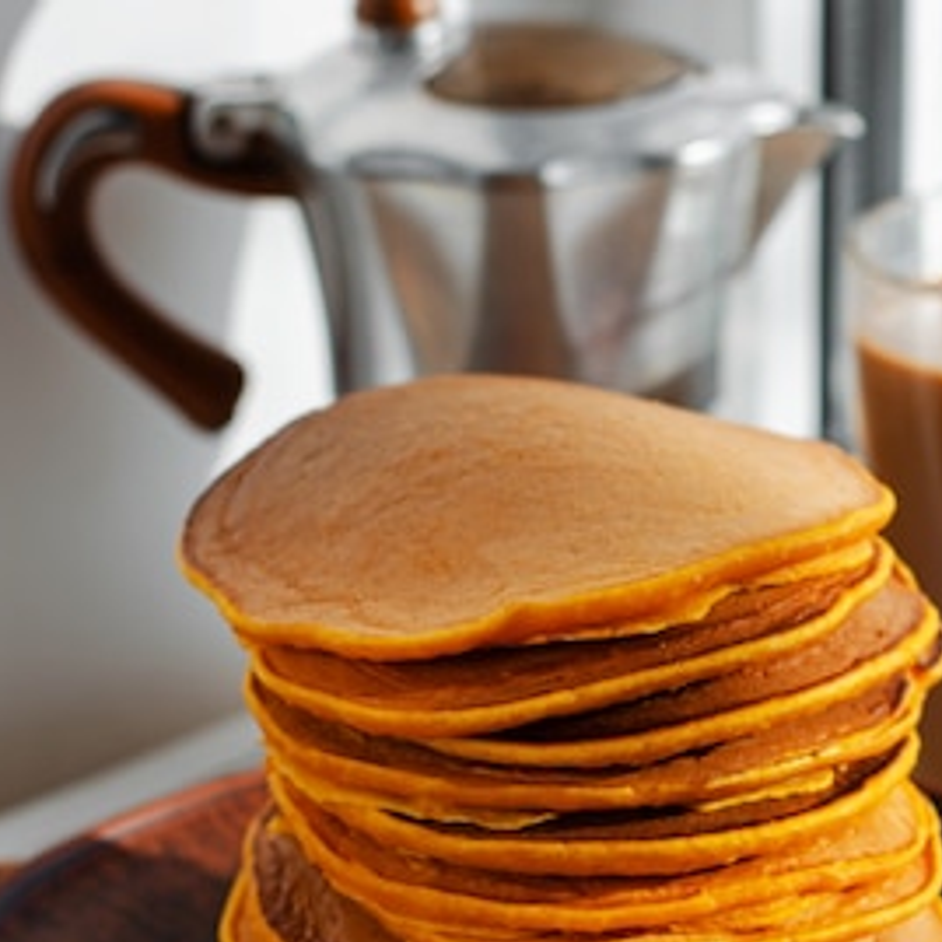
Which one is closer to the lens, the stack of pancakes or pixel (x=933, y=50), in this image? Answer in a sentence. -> Of the stack of pancakes and pixel (x=933, y=50), the shallower in depth is the stack of pancakes.
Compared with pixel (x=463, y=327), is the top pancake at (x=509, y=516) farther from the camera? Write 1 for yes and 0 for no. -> 0
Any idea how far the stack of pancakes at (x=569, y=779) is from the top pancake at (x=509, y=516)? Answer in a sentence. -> The actual distance between the stack of pancakes at (x=569, y=779) and the top pancake at (x=509, y=516) is close to 2.0 inches.
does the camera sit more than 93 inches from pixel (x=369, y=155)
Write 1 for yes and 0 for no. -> 0
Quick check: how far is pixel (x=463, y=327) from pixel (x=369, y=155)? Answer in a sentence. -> Taking depth into account, pixel (x=463, y=327) and pixel (x=369, y=155) are 2.0 inches apart.
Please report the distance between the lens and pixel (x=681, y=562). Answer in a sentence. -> The picture puts pixel (x=681, y=562) at a depth of 32.0 inches.
